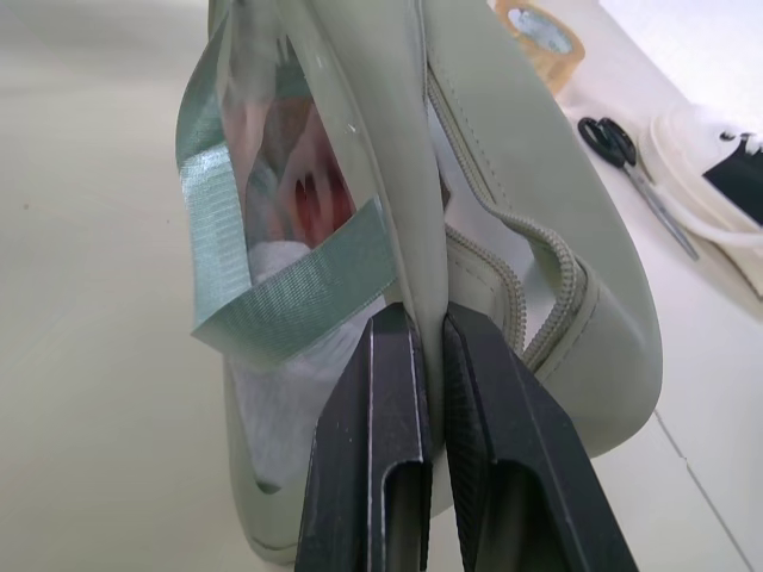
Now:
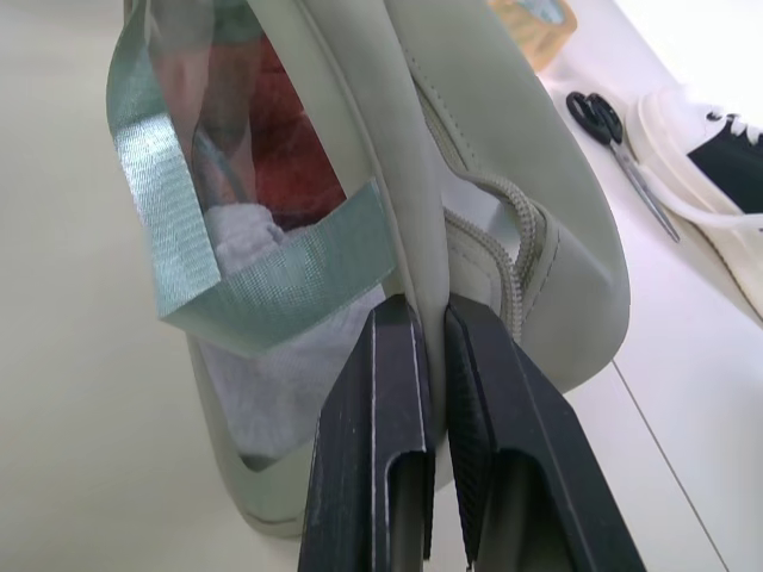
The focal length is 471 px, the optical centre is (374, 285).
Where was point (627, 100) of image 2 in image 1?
[639, 123]
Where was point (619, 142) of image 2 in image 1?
[633, 164]
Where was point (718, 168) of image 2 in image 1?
[735, 187]
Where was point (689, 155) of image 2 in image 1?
[705, 175]
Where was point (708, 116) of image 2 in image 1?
[722, 136]
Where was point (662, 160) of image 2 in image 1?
[677, 181]
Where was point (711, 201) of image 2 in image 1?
[730, 220]
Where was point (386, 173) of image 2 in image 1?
moved
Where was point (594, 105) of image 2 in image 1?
[606, 129]
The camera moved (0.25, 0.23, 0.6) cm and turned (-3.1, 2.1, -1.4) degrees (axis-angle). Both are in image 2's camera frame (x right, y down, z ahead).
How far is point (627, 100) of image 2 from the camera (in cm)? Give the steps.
Same point in image 1: (639, 123)
Lens distortion: small
With the camera's turn undone = (639, 123) rotated by (3.1, -2.1, 1.4) degrees = (626, 104)
Disparity in y = 104 - 100 = 4 px, too small to triangulate
Depth ≈ 43.9 cm
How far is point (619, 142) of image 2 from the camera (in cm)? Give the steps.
Same point in image 1: (633, 164)
Lens distortion: small
With the camera's turn undone = (633, 164) rotated by (3.1, -2.1, 1.4) degrees = (618, 145)
Disparity in y = 145 - 142 = 3 px, too small to triangulate
Depth ≈ 43.4 cm
